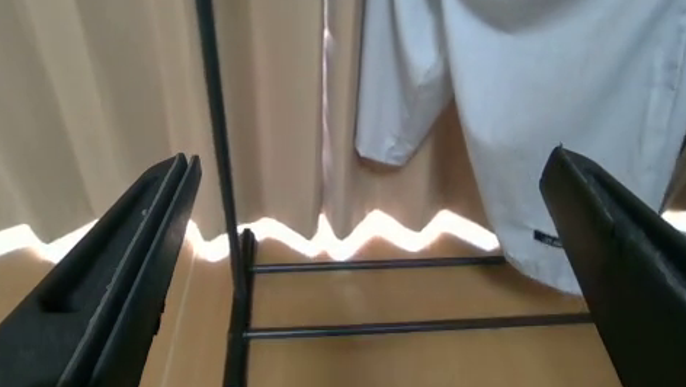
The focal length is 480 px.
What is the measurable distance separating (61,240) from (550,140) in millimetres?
1047

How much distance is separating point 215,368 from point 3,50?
66.9 cm

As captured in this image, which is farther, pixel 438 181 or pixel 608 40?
pixel 438 181

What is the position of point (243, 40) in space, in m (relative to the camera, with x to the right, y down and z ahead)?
(-0.177, -0.273, 0.834)

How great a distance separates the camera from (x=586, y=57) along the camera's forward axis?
53.4cm

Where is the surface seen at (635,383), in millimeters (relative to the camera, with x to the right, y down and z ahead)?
(67, 43, 109)

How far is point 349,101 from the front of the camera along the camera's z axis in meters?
0.855

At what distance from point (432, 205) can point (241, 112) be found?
45.7 cm

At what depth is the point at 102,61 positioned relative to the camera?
31.26 inches

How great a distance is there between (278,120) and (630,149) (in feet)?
1.956

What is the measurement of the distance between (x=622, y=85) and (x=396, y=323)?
58.2 cm

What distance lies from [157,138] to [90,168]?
0.173 m

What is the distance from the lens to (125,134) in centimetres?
89.9

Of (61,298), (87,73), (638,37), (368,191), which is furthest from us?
(368,191)

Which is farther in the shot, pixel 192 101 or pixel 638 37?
pixel 192 101

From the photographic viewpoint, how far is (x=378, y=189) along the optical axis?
103.8 cm

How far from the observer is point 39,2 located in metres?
0.752

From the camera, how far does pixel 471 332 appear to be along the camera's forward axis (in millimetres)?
916

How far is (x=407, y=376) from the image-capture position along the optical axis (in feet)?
2.766

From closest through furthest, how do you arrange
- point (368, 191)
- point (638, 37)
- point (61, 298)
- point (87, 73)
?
point (61, 298), point (638, 37), point (87, 73), point (368, 191)

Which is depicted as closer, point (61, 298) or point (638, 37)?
point (61, 298)

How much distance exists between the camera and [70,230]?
3.575 ft

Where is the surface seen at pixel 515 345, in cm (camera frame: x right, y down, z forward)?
(32.2, 28.3, 89.5)
